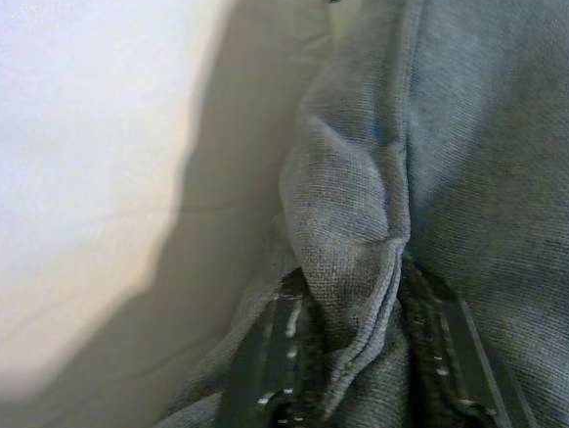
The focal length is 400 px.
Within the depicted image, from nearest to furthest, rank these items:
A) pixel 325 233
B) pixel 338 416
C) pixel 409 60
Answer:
pixel 338 416
pixel 325 233
pixel 409 60

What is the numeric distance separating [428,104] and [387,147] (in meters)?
0.025

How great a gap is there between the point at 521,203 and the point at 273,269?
71mm

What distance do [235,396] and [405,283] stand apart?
1.74 inches

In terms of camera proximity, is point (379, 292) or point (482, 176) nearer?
point (379, 292)

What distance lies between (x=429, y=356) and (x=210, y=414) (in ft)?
0.140

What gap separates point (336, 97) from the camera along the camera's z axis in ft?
0.376

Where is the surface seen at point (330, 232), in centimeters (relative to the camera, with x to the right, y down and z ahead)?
(1.1, 0.4, 9.3)

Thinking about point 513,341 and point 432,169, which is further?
point 432,169

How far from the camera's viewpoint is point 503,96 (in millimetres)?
118

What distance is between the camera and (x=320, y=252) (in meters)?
0.091

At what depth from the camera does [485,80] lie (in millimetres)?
120

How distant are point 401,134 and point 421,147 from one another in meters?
0.011

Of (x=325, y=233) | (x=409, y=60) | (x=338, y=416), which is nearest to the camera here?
(x=338, y=416)

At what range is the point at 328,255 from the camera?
0.297 feet

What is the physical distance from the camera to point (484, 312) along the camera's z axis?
3.71 inches

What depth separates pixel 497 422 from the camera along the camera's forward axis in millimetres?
63

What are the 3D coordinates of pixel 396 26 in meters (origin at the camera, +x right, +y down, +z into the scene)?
(0.034, -0.056, 0.118)

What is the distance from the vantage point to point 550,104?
10.8cm

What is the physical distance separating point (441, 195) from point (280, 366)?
6.9 centimetres

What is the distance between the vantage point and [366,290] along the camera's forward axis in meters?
0.086

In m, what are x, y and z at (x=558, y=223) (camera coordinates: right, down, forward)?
(0.066, 0.002, 0.094)
